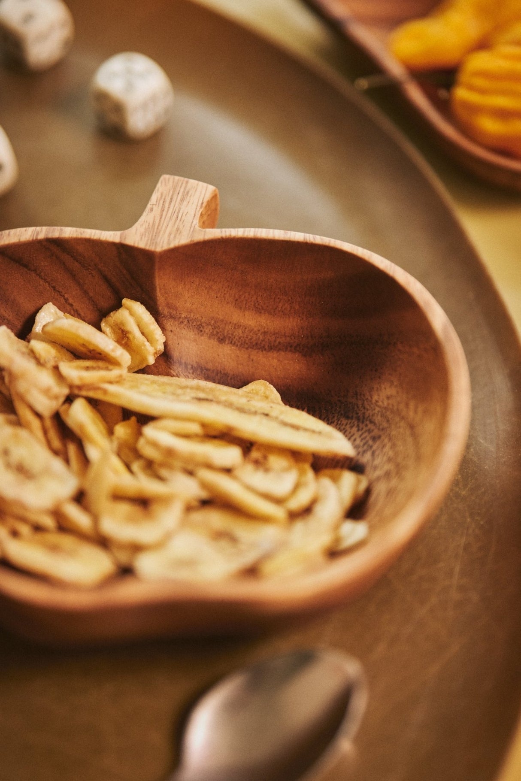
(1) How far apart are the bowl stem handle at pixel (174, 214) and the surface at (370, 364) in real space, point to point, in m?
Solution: 0.056 meters
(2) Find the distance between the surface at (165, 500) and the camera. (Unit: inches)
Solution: 6.2 inches
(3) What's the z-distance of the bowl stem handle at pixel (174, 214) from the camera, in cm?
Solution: 18.7 centimeters
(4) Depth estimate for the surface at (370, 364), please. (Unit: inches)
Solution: 7.3 inches
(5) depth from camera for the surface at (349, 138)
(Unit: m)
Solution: 0.250 meters
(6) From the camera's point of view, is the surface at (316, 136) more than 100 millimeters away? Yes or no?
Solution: yes
